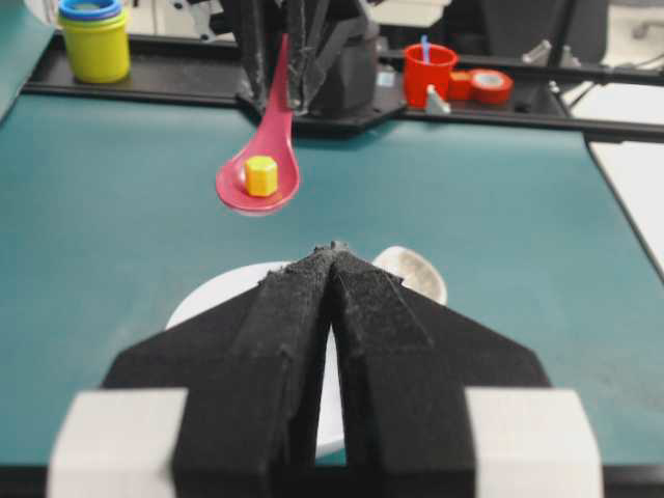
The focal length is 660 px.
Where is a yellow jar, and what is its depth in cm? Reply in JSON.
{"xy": [94, 43], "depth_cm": 73.2}
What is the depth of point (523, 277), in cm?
55.0
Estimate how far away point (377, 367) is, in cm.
6.3
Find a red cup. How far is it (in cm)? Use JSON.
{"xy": [431, 73], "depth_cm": 79.2}
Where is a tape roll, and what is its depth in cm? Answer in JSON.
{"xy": [490, 86], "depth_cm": 81.2}
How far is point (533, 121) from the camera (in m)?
0.76
